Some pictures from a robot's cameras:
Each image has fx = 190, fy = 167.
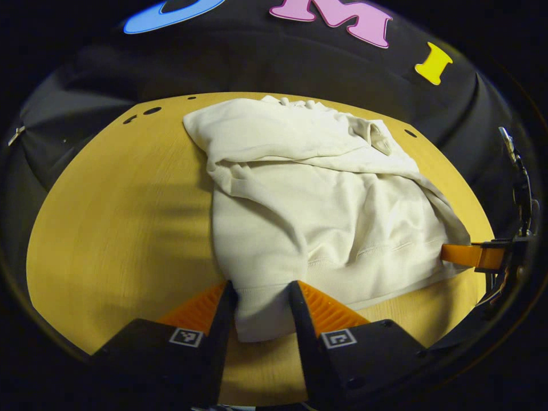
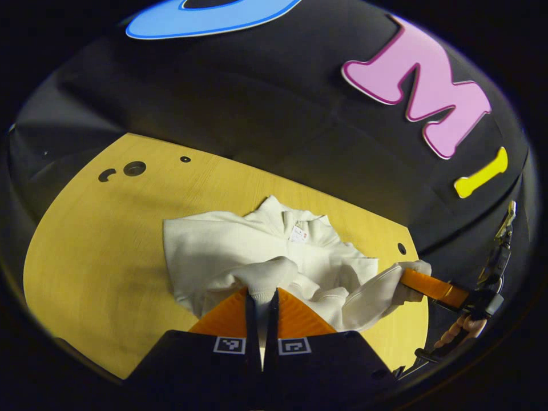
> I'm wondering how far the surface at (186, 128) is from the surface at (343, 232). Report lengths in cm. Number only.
49.5
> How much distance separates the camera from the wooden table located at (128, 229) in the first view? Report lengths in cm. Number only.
16.0
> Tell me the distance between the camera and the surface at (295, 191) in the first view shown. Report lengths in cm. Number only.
20.5
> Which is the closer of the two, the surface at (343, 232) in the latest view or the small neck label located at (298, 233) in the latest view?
small neck label located at (298, 233) in the latest view
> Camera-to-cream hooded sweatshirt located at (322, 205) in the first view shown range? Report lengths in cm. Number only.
19.7
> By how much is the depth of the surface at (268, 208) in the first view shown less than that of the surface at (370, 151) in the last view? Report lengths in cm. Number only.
16.1
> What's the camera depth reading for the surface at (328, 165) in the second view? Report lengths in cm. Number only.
39.4
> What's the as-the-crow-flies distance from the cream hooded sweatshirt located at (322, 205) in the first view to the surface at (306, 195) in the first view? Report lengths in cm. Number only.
2.3
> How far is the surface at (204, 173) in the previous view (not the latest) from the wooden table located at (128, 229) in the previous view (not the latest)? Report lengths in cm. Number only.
12.4
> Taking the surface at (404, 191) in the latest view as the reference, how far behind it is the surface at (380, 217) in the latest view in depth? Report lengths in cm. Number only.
18.0
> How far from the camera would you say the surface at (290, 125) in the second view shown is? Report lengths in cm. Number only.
30.6
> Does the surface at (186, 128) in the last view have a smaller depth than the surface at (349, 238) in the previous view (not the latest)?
No
